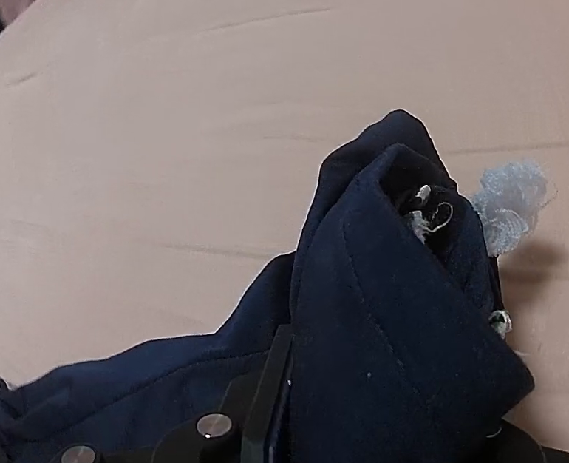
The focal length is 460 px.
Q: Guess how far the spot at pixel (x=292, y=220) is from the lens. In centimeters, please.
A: Roughly 20.2 centimeters from the viewpoint.
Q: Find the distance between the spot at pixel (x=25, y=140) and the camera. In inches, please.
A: It's 14.7 inches away.
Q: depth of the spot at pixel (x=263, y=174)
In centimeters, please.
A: 22.6 centimeters.
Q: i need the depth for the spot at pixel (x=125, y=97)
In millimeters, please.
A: It's roughly 337 millimeters from the lens.
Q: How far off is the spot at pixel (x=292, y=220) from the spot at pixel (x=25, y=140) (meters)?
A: That's roughly 0.314 meters.
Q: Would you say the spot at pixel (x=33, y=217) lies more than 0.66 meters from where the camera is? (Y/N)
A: N
